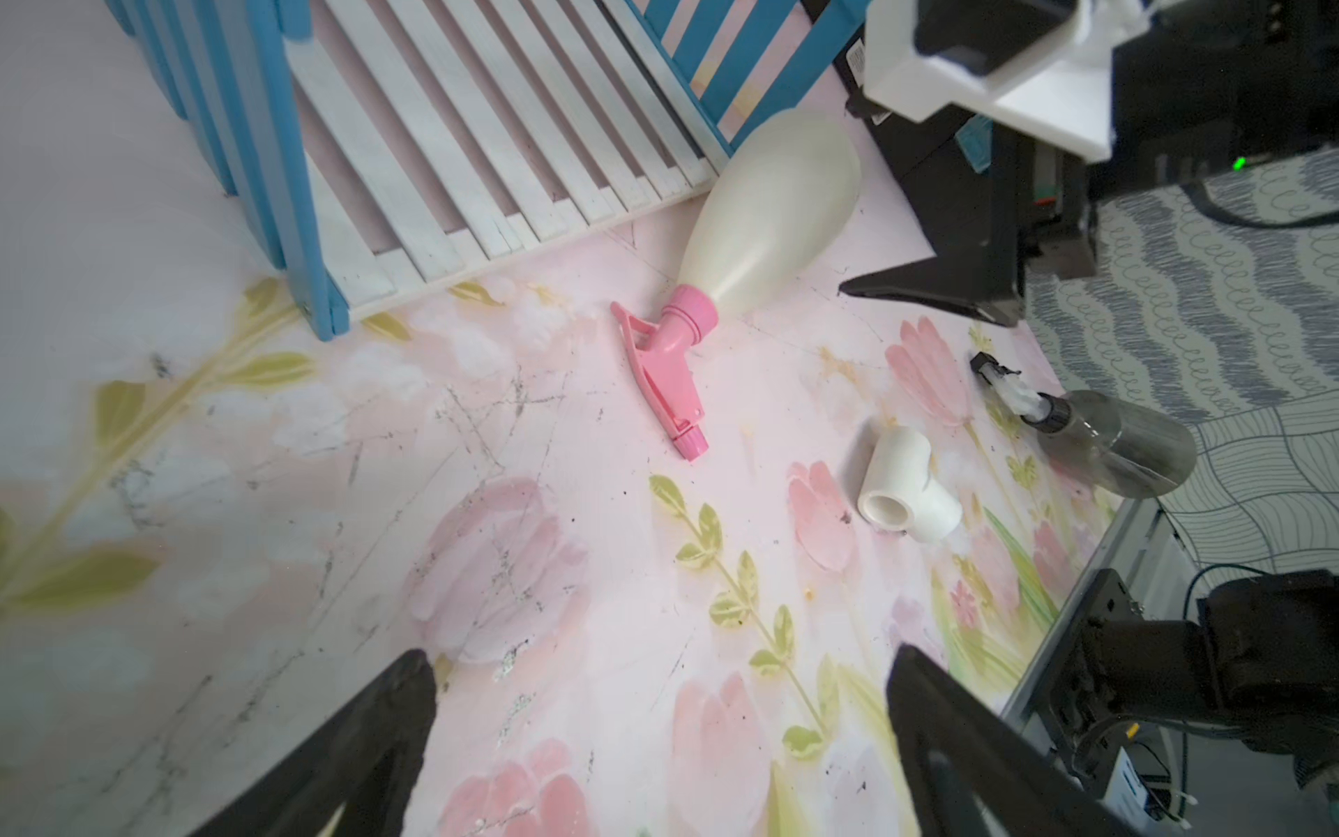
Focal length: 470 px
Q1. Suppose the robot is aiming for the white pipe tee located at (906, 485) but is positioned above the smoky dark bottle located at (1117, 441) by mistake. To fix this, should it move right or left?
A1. left

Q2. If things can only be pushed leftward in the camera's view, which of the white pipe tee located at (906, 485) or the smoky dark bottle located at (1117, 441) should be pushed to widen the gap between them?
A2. the white pipe tee

